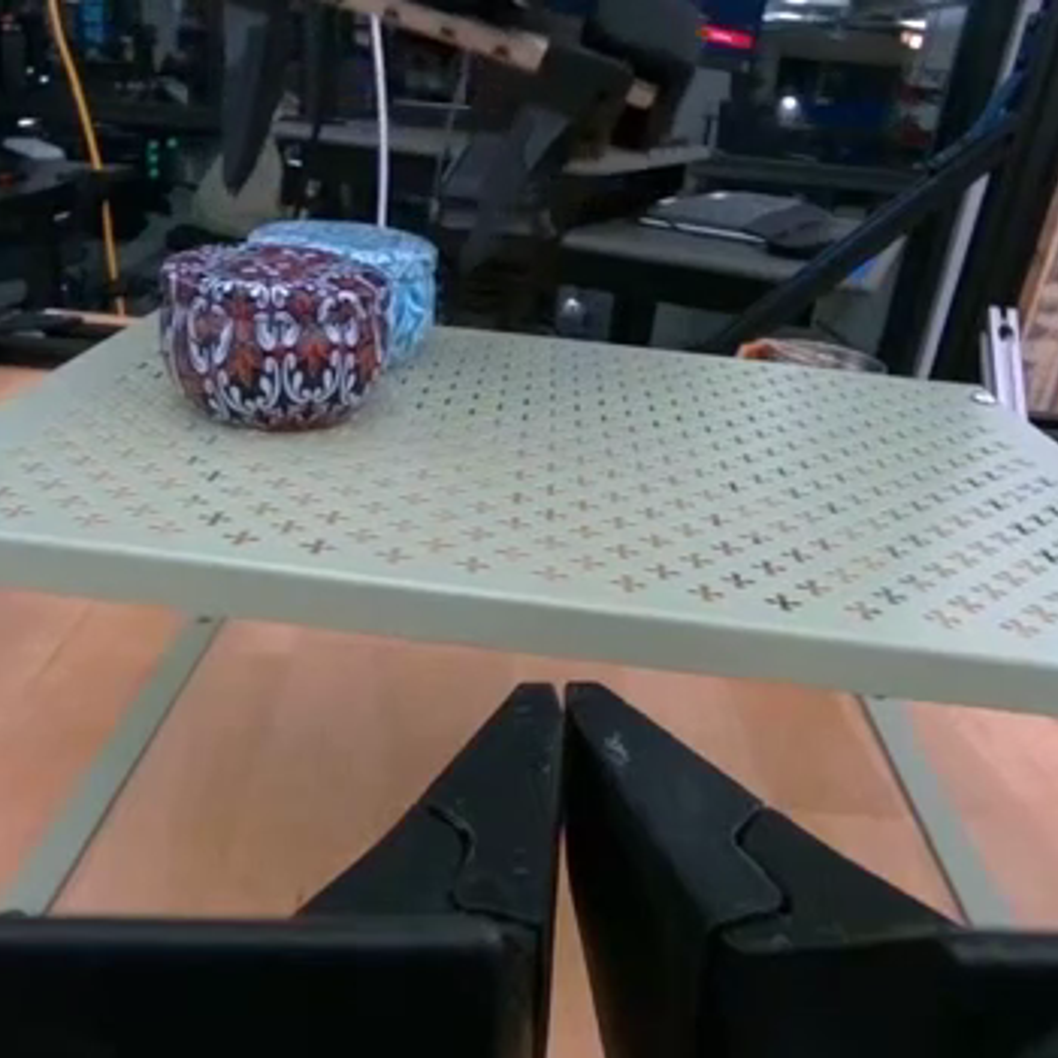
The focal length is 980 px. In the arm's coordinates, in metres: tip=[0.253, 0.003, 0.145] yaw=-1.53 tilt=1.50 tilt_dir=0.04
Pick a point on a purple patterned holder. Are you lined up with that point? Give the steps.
Purple patterned holder: pixel (276, 312)
Going straight down, the gripper lands: below the picture
Error right in the picture ~ -0.057 m
Error up in the picture ~ 0.146 m
Picture right, in the arm's axes = (cos(yaw), sin(yaw)) = (cos(-1.53), sin(-1.53)) = (0.041, -0.999)
Picture up, in the arm's axes = (-sin(yaw), cos(yaw)) = (0.999, 0.041)
Move = error right * picture right + error up * picture up = -0.057 * (0.041, -0.999) + 0.146 * (0.999, 0.041) = (0.144, 0.063) m
Goal = tip + move = (0.253, 0.003) + (0.144, 0.063) = (0.397, 0.066) m
Distance to move = sqrt(0.144**2 + 0.063**2) = 0.157 m
Lined up (within 0.02 m)? 0.157 >= 0.02, so no
